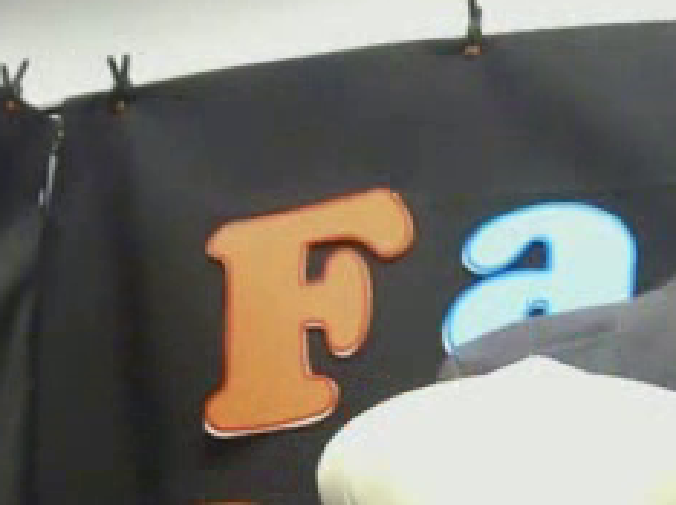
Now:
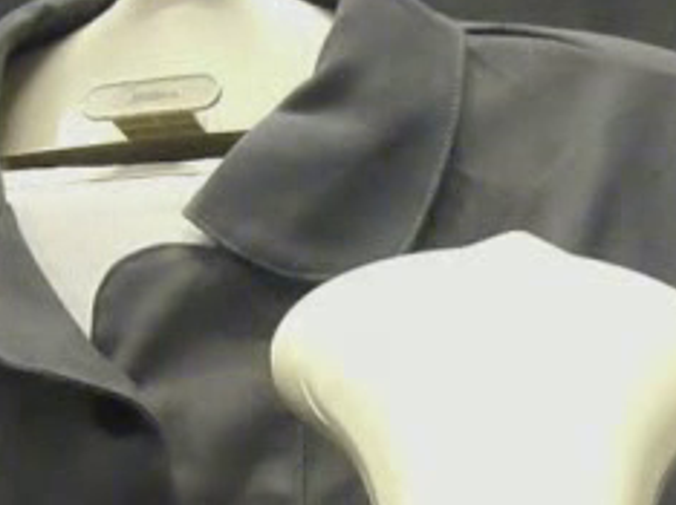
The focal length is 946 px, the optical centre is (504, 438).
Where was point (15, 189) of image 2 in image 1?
out of view
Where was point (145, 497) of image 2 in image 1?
out of view
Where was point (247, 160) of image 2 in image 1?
out of view
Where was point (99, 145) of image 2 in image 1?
out of view
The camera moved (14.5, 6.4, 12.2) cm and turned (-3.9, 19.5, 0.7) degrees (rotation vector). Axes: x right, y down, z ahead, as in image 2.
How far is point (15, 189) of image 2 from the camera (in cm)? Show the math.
Same point in image 1: out of view, so can't triangulate
Depth by eye ≈ 28.7 cm
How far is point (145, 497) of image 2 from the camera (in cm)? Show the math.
Same point in image 1: out of view, so can't triangulate
Depth by eye ≈ 25.3 cm
